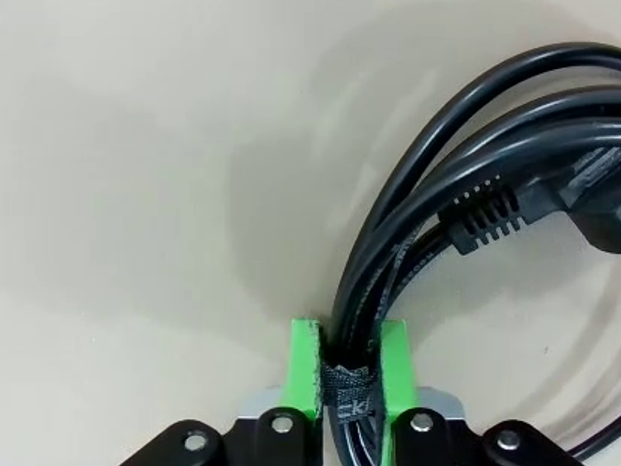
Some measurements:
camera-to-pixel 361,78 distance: 0.136 m.
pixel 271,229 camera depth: 0.147 m.
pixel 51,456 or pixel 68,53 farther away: Pixel 51,456.
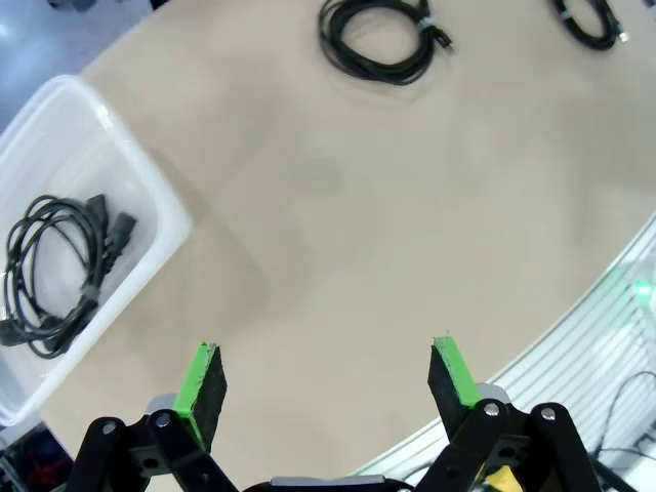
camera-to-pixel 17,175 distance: 0.294 m.
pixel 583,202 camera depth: 0.386 m.
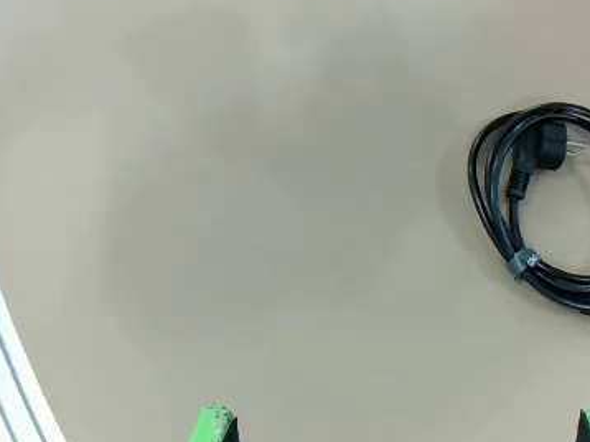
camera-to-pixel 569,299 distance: 0.368 m.
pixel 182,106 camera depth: 0.454 m.
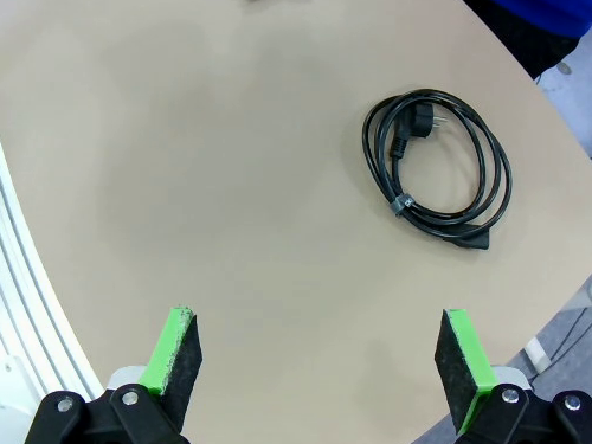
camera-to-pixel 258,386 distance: 0.358 m.
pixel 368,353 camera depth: 0.373 m.
